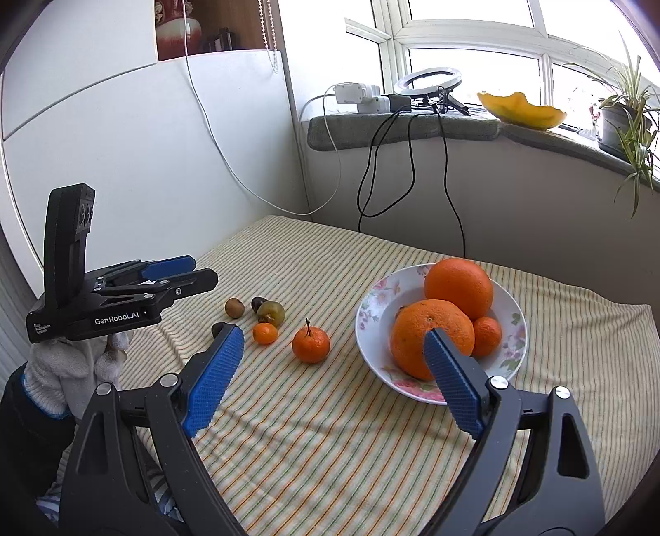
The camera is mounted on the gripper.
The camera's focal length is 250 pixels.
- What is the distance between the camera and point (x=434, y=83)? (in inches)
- 27.7 in.
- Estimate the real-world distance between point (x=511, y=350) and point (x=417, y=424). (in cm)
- 11.2 cm.
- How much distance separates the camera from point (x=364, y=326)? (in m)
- 0.241 m.
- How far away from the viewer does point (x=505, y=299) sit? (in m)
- 0.230 m.
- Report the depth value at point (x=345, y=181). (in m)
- 0.559 m.
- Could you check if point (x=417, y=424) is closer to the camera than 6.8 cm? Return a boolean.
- False
